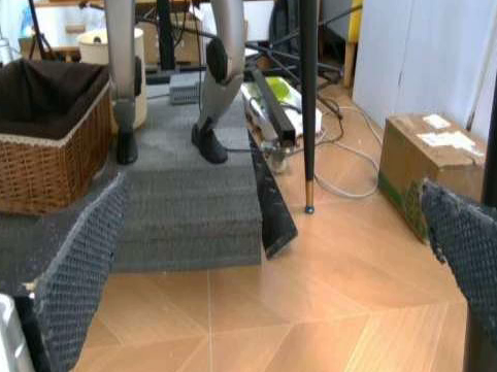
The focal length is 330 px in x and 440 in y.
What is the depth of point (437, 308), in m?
0.837
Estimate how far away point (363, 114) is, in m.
1.757
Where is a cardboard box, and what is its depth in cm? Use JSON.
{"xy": [432, 169], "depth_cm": 95.5}
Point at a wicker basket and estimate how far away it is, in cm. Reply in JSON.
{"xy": [24, 143], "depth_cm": 85.9}
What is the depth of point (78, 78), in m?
1.216
